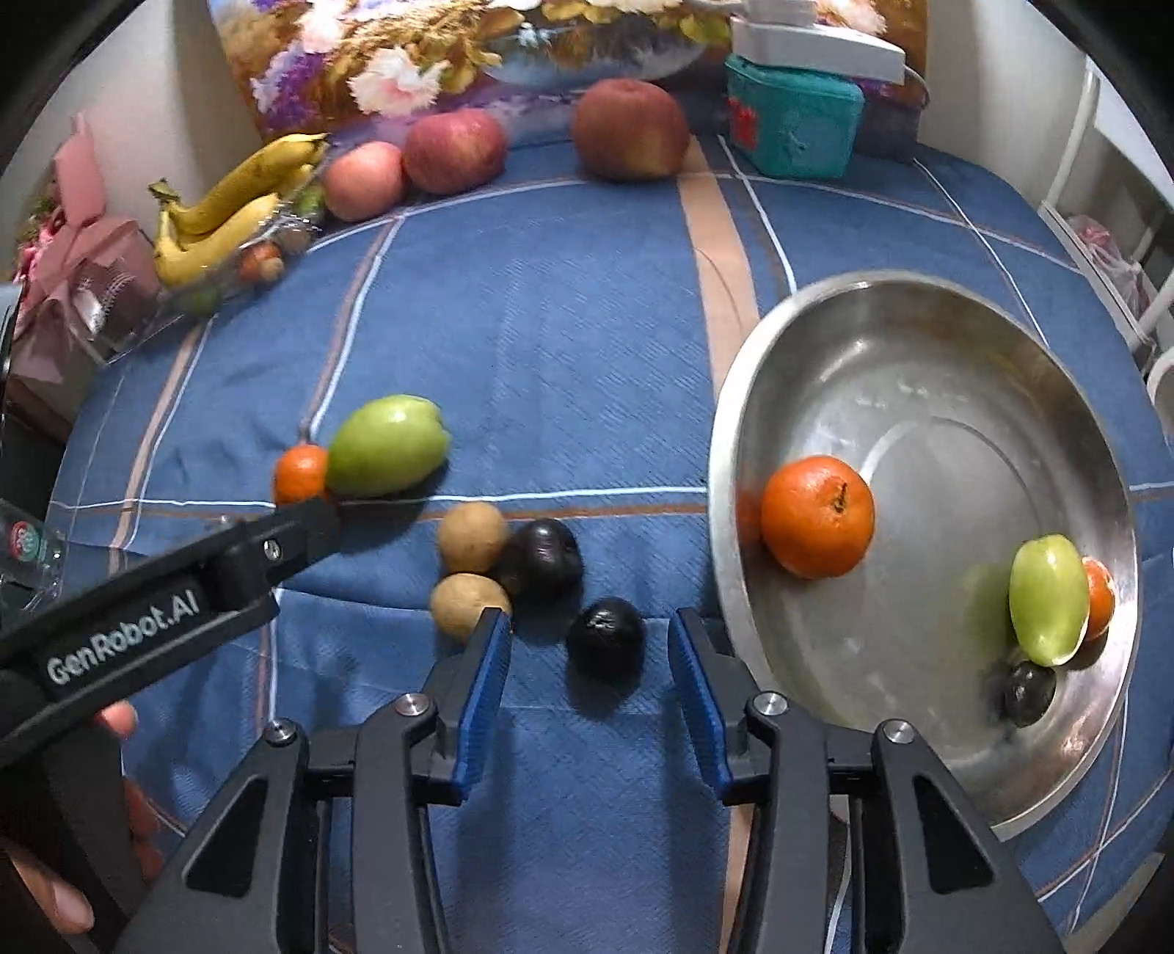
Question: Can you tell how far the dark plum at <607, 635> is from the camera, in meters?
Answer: Approximately 0.13 meters.

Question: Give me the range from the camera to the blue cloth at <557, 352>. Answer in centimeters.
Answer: Its depth is about 19 centimeters.

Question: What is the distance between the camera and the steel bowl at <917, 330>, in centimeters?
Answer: Its depth is about 16 centimeters.

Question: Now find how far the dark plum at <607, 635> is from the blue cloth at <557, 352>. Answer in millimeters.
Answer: Roughly 121 millimeters.

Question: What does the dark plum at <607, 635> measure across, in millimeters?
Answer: I'd estimate 24 millimeters.

